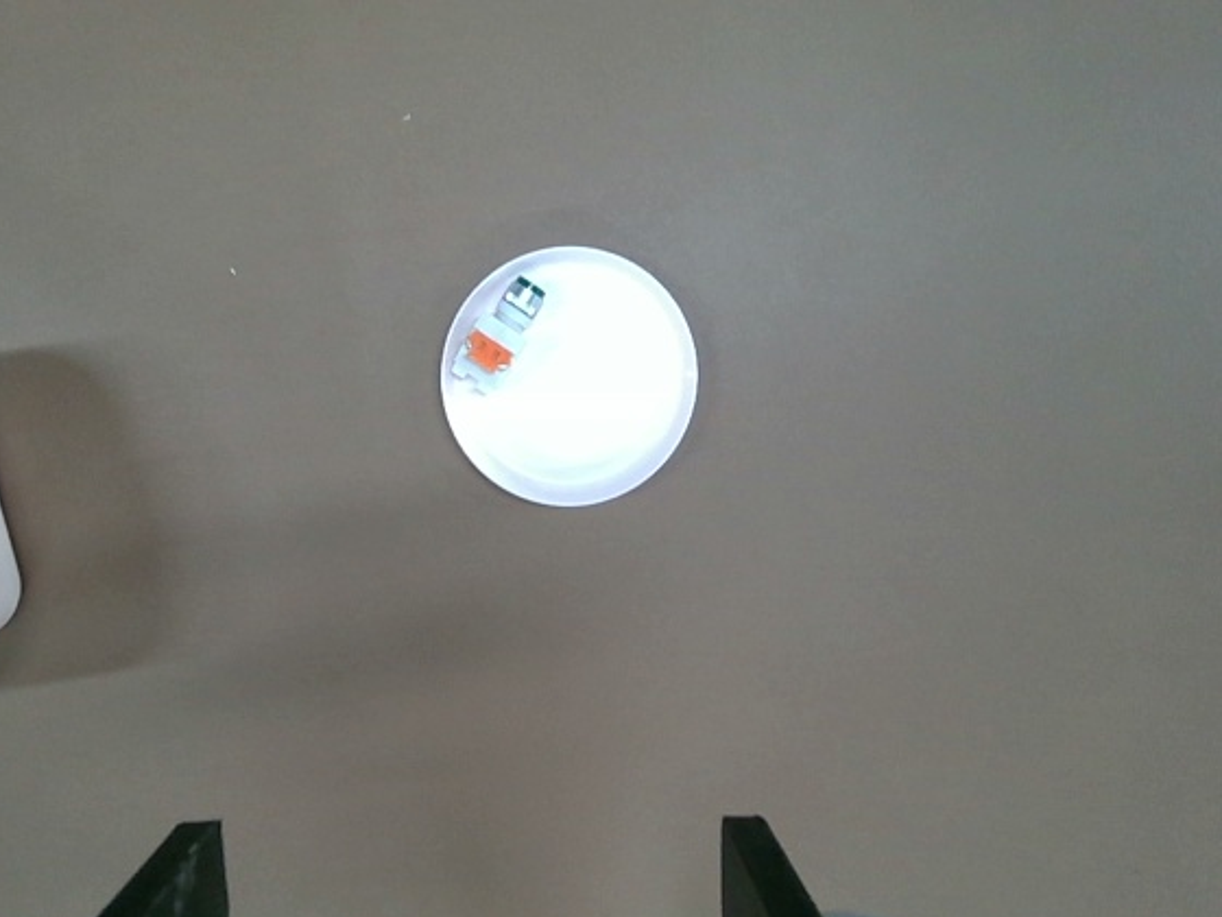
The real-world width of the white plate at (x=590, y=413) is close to 7 in.
